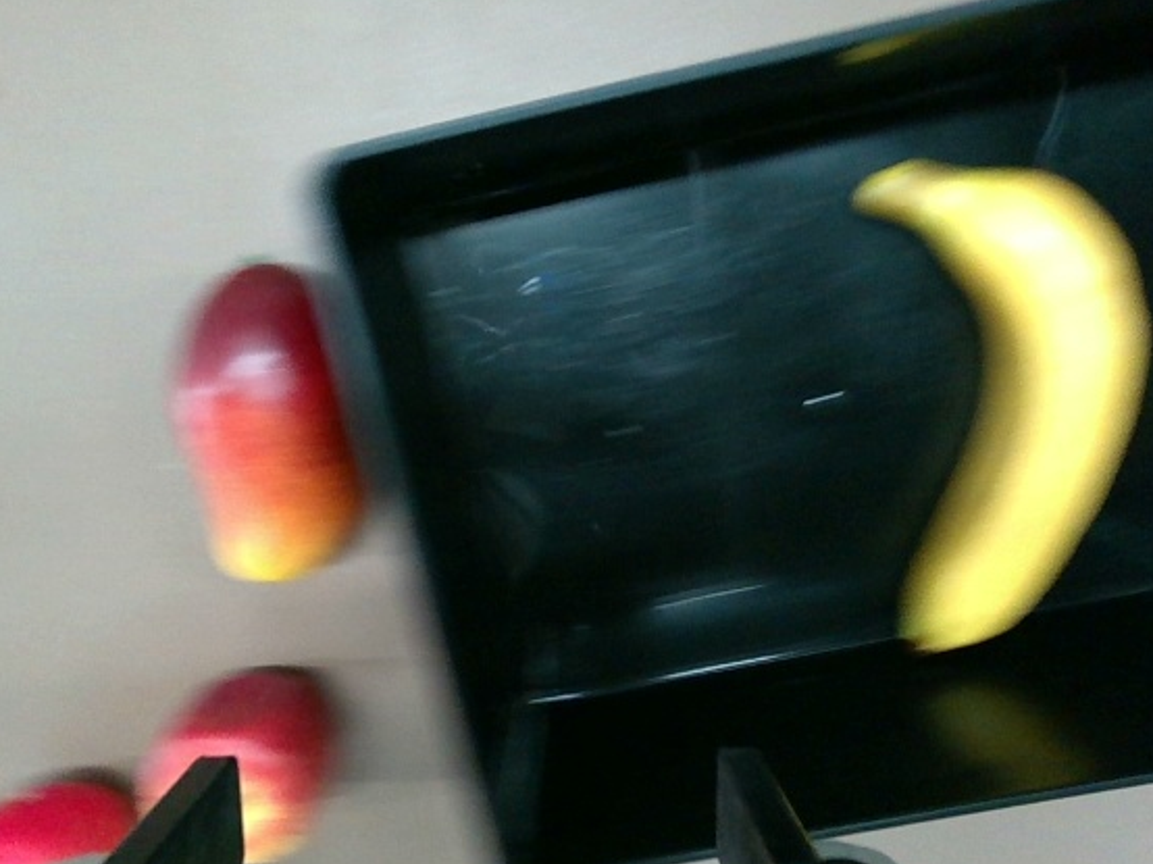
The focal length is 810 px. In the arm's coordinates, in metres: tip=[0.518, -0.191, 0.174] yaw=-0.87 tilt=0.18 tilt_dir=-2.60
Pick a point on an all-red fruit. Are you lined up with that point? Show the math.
All-red fruit: pixel (19, 858)
Spot straight below the gripper: (522, 501)
Offset right in the image: about -0.204 m
Offset up in the image: about -0.132 m
Image right, in the arm's axes = (cos(yaw), sin(yaw)) = (cos(-0.87), sin(-0.87)) = (0.645, -0.764)
Image up, in the arm's axes = (-sin(yaw), cos(yaw)) = (0.764, 0.645)
Move = offset right * image right + offset up * image up = -0.204 * (0.645, -0.764) + (-0.132) * (0.764, 0.645) = (-0.232, 0.071) m
New position = tip + move = (0.518, -0.191) + (-0.232, 0.071) = (0.286, -0.120) m
Length of the move = sqrt((-0.232)^2 + 0.071^2) = 0.243 m
Lined up (within 0.02 m)? 0.243 >= 0.02, so no
